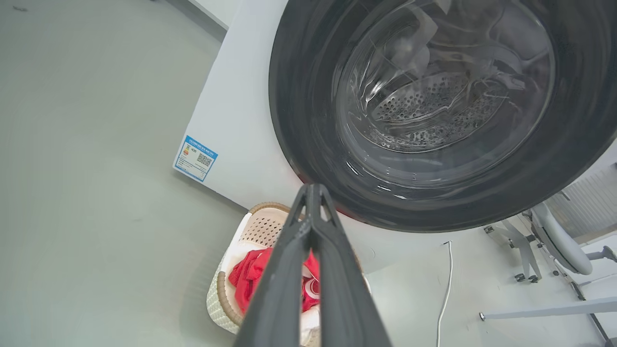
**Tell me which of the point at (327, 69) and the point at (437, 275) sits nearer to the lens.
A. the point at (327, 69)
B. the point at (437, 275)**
A

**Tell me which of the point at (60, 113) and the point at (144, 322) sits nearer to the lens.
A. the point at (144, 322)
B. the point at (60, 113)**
A

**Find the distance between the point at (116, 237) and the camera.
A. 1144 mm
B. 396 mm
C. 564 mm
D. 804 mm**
B

